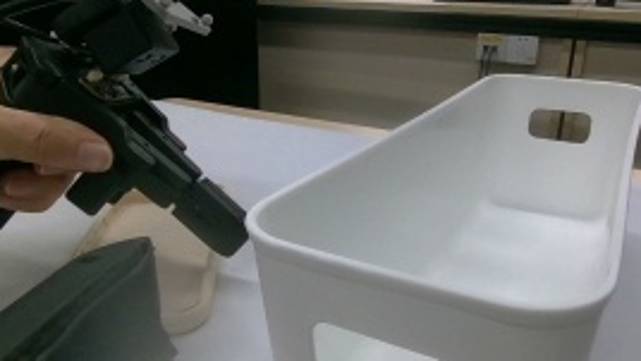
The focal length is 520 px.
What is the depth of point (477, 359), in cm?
12.1
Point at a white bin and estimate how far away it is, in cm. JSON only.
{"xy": [438, 249], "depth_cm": 30.9}
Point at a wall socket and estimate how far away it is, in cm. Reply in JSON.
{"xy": [515, 46], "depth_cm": 145.5}
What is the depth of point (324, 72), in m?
1.777
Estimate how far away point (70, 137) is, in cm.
23.0
